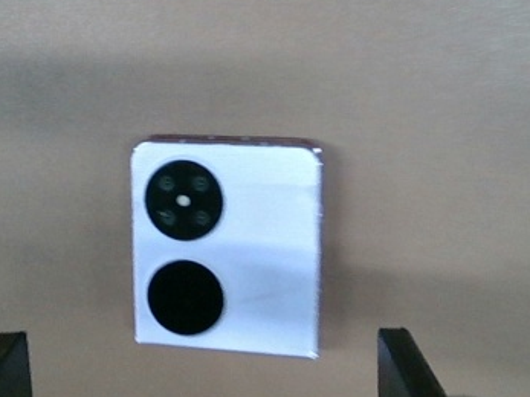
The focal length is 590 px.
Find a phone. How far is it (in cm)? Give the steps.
Position in the image: (229, 249)
Edges: (221, 350), (228, 140)
Size in the image = √((228 - 221)² + (350 - 140)²) = 210 px
True size ≈ 8.4 cm
Depth = focal length × true size / size in the image = 590 × 8.4 / 210 = 23.6 cm
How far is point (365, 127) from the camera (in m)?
0.229
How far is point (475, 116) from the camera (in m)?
0.222
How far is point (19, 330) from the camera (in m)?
0.268
